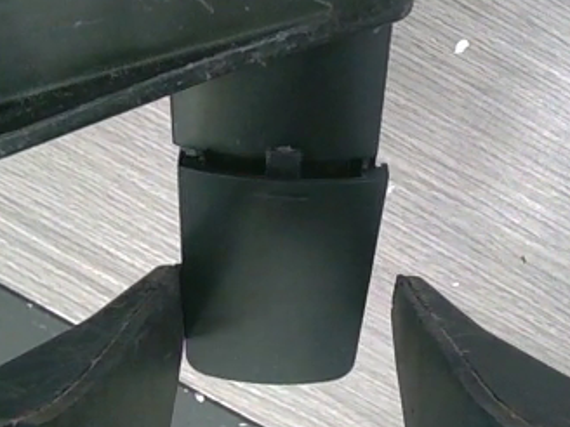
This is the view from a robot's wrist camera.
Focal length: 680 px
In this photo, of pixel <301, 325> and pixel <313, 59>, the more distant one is pixel <301, 325>.
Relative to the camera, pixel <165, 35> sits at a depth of 10 cm.
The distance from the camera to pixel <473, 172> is 27 cm.
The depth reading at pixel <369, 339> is 30 cm.
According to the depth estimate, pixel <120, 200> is 29 cm from the camera.
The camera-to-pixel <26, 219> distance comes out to 30 cm.
